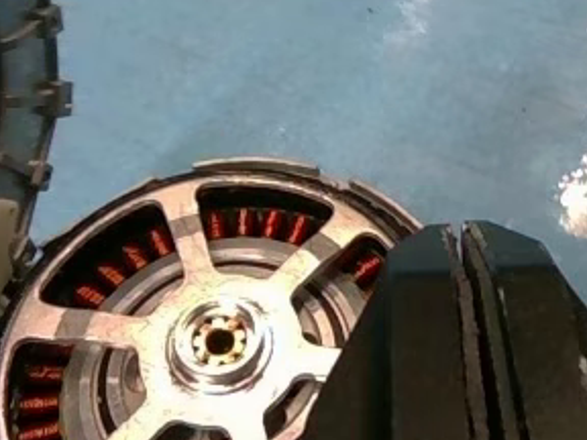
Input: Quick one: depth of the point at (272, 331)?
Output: 134 mm
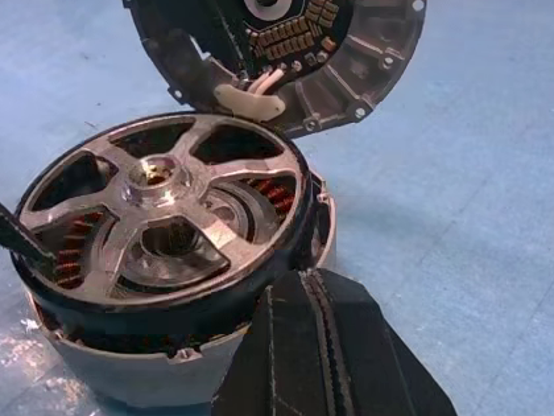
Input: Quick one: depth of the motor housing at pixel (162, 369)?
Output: 134 mm
